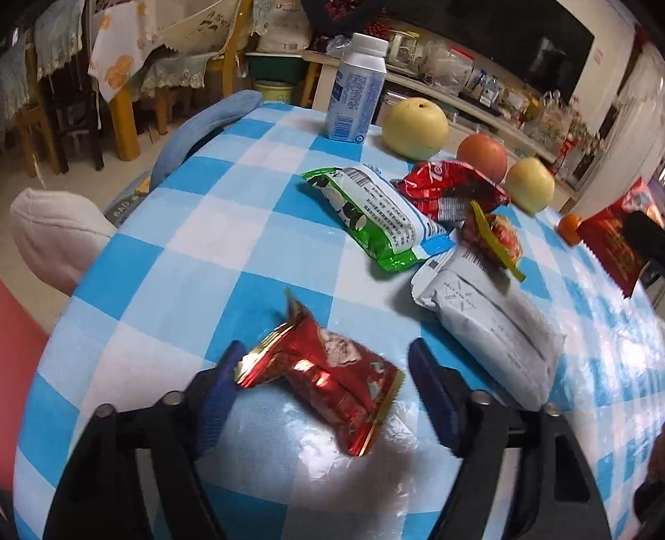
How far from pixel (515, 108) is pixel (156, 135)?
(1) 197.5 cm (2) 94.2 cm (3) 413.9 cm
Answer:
1
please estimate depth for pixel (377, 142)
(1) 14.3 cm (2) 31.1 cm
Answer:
2
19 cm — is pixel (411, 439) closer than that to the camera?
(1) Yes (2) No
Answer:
1
